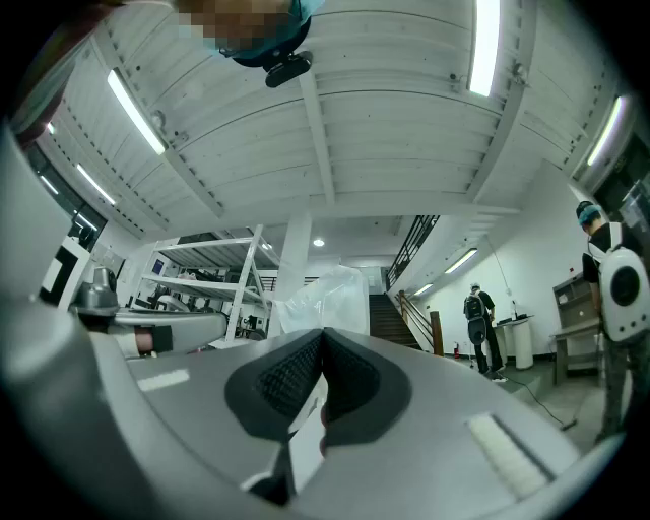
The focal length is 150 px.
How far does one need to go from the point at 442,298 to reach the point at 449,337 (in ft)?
3.957

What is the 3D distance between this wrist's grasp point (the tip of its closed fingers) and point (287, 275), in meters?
1.494

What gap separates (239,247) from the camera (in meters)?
1.392

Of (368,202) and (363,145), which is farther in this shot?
(368,202)

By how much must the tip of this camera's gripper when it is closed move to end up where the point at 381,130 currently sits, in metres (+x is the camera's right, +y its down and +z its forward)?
(0.582, -1.316, 1.145)

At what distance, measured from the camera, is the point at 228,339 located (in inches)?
33.40

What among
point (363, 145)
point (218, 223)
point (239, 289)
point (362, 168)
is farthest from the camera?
point (218, 223)

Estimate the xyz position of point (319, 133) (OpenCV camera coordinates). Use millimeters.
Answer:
(-48, -1142, 1222)

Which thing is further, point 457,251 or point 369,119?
point 457,251

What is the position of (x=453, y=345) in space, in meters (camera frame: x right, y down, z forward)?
(3.611, 2.543, 3.179)

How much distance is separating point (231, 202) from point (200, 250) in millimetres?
1087

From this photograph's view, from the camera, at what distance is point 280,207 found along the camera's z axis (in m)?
2.160

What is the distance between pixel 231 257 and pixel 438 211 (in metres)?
2.728

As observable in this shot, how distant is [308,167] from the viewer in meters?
1.715

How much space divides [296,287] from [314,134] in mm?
1516

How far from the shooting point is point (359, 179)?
71.16 inches

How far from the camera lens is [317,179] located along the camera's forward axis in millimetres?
1866

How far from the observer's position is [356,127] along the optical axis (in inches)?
49.57

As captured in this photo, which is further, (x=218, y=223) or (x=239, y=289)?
(x=218, y=223)

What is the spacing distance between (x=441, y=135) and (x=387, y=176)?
78.8 cm

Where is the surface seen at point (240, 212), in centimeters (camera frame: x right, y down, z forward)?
(-138.7, -69.9, 230.1)

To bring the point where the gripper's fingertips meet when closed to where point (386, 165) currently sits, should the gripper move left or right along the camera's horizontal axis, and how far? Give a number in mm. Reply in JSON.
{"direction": "right", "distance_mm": 737}

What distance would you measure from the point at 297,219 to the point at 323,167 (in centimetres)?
71.7

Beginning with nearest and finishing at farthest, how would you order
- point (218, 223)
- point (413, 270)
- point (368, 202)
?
point (368, 202) → point (218, 223) → point (413, 270)

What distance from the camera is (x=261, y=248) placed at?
4.639 feet

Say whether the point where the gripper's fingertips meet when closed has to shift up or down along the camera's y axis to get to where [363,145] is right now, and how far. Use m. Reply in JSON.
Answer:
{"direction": "up", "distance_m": 1.232}

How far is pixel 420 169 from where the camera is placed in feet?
5.099
